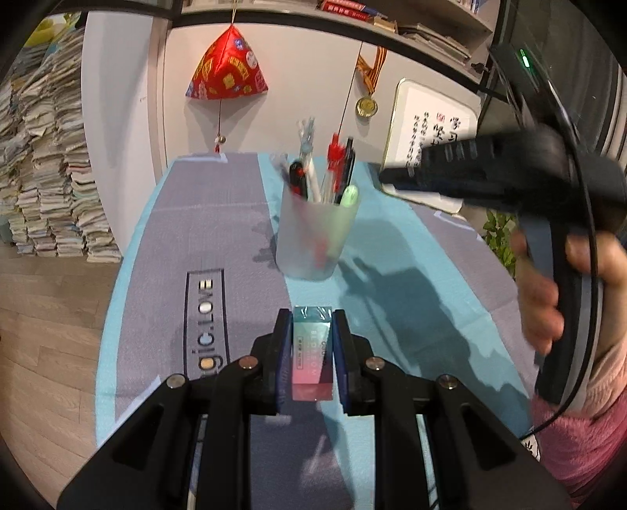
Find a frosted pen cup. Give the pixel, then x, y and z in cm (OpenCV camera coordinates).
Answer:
[314,243], at (-0.1, -1.1, 21.4)

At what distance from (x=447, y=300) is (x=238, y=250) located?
0.847 feet

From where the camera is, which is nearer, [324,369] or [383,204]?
[324,369]

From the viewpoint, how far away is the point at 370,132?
0.67m

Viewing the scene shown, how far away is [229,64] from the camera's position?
1.124 ft

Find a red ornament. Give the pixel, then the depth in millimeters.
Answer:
[227,71], 349 millimeters

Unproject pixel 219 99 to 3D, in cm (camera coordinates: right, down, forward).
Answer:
(-23.1, -37.9, 45.7)

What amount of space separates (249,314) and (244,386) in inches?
5.64

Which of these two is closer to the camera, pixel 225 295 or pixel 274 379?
pixel 274 379

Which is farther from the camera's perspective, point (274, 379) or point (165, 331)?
point (165, 331)

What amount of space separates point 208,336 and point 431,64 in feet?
2.94

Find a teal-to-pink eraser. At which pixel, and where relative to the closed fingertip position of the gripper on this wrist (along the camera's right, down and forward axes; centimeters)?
[312, 353], offset (-0.1, 1.2, -2.1)

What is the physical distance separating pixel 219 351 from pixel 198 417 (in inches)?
4.65

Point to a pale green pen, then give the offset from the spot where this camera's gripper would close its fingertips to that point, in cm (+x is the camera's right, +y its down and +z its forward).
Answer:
(348, 196), offset (2.9, -8.6, 7.3)

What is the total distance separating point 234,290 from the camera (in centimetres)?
22.0

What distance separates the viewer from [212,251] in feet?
0.81

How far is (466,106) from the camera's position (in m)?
0.36

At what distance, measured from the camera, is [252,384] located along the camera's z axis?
2.79 inches

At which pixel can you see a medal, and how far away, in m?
[366, 106], 0.590 m

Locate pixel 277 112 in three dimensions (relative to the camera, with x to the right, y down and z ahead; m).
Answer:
(-0.102, -0.394, 0.571)

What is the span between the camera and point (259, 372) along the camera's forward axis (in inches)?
2.96

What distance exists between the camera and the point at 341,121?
627 millimetres
